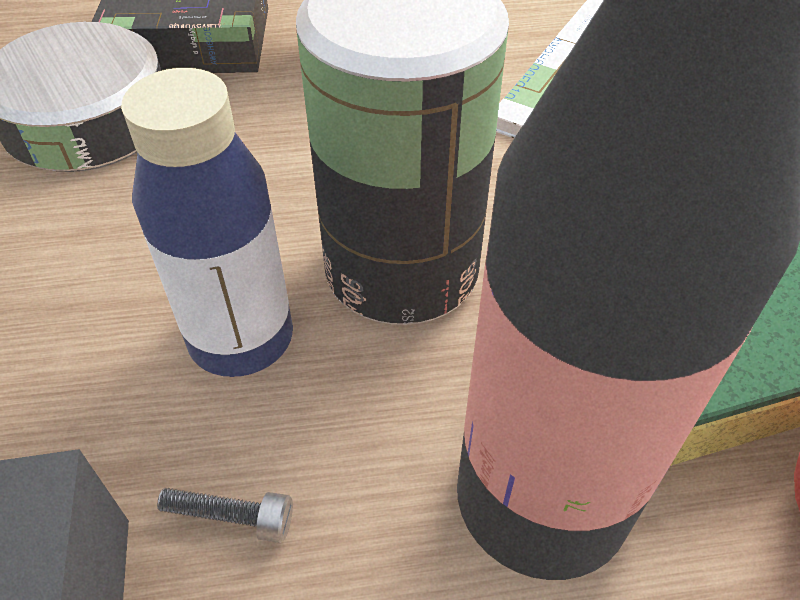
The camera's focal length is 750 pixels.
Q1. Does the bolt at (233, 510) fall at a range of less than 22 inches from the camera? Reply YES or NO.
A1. YES

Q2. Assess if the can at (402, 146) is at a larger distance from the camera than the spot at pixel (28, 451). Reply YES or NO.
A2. NO

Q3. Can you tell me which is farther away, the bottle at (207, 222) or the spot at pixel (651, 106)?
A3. the bottle at (207, 222)

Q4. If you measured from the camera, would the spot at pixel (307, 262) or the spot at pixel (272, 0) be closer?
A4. the spot at pixel (307, 262)

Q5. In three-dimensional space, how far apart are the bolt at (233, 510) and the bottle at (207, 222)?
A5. 3.7 inches

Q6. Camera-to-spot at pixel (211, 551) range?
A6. 9.6 inches

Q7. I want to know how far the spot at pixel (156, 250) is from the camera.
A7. 9.4 inches

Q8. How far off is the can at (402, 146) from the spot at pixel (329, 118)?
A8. 1.0 inches

